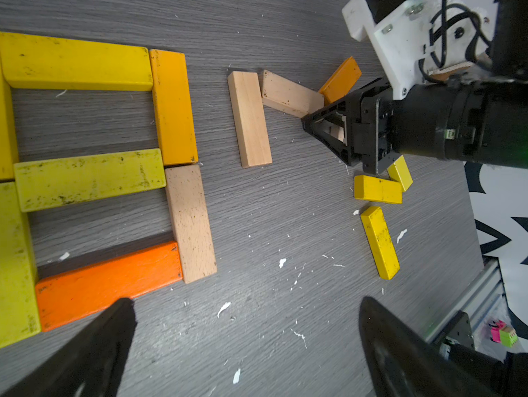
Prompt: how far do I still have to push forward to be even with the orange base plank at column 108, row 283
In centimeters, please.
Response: approx. 5.3 cm

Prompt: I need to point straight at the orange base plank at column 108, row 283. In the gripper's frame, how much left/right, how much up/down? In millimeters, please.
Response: left 92 mm, then down 45 mm

